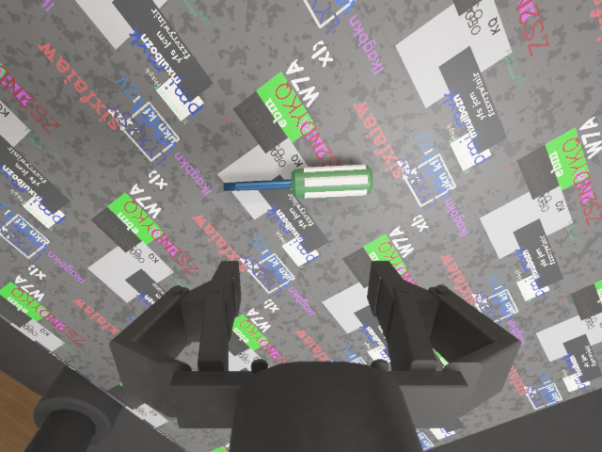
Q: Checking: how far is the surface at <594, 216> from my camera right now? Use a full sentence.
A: Relative to the camera, the surface at <594, 216> sits at a depth of 30.4 cm.
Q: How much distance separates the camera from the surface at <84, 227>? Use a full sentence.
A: Seen from the camera, the surface at <84, 227> lies at a depth of 28.6 cm.
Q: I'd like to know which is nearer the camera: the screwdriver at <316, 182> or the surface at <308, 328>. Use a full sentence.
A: Weighing the screwdriver at <316, 182> against the surface at <308, 328> for camera distance, the nearer is the screwdriver at <316, 182>.
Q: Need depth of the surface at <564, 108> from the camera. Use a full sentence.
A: Seen from the camera, the surface at <564, 108> lies at a depth of 26.2 cm.
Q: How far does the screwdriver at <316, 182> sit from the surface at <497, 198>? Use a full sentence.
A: The direct distance between the surface at <497, 198> and the screwdriver at <316, 182> works out to 15.9 cm.
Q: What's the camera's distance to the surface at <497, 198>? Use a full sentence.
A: From the lens, the surface at <497, 198> is about 29.2 cm away.
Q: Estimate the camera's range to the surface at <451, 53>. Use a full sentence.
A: The camera depth at the surface at <451, 53> is 24.0 cm.
